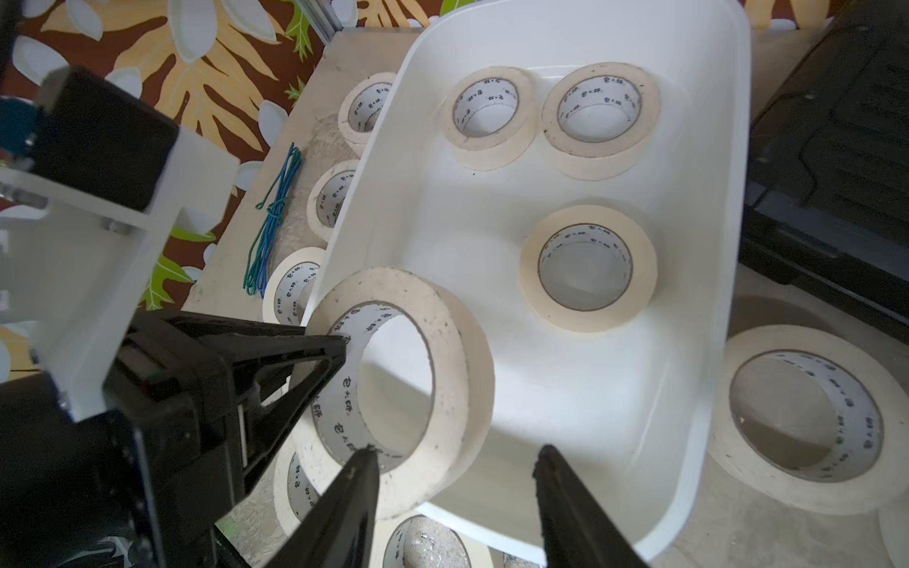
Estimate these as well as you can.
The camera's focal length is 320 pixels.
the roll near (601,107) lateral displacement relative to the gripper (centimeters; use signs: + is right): +17.1
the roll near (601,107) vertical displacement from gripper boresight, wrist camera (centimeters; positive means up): +9.3
